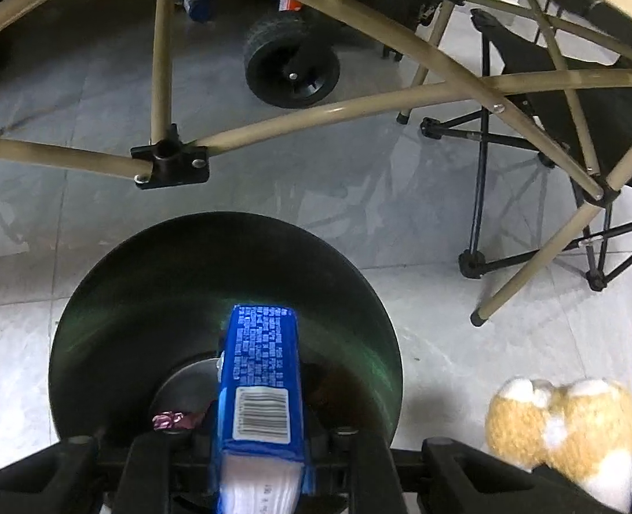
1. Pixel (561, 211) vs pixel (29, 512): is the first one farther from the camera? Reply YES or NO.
YES
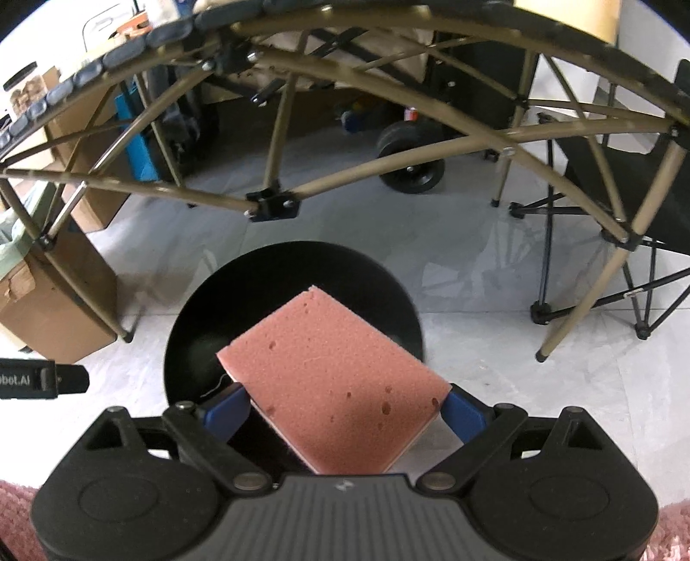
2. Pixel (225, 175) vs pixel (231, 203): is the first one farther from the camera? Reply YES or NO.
YES
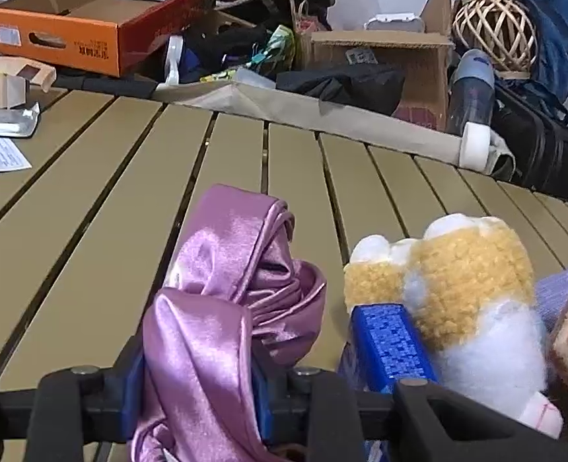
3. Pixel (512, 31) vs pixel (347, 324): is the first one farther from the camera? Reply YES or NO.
YES
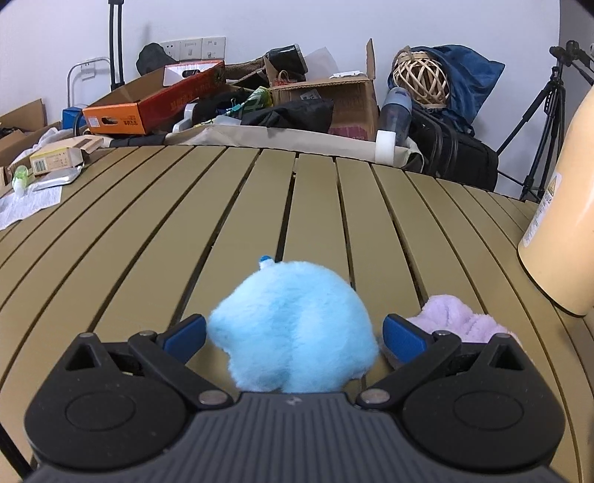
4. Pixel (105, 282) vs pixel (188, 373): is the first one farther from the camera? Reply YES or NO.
YES
